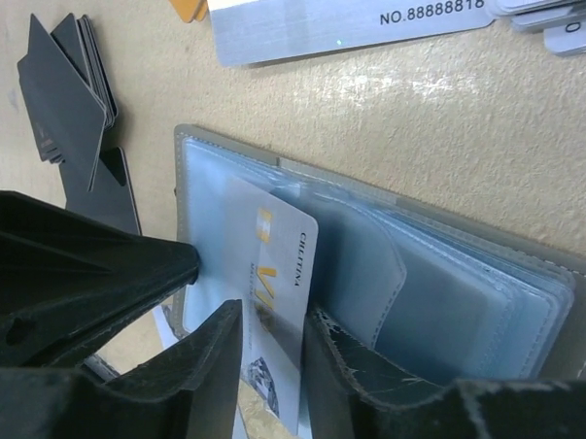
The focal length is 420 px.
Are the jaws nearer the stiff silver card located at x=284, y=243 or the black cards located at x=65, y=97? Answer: stiff silver card
